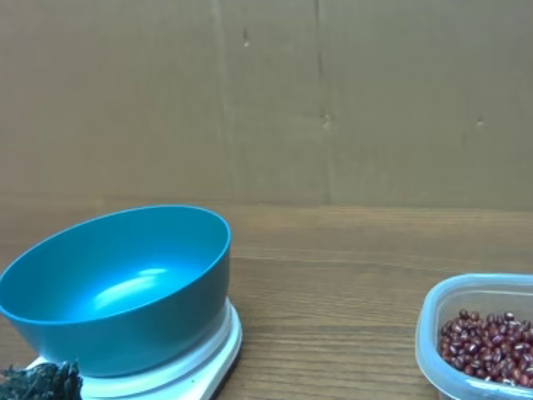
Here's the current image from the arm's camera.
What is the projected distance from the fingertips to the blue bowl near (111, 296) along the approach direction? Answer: 10.7 inches
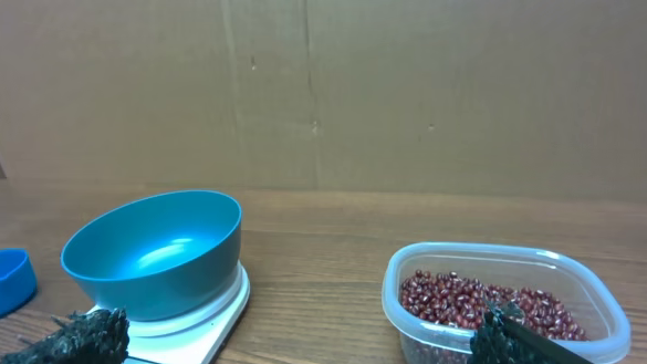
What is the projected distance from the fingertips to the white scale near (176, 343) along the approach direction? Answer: 6.4 inches
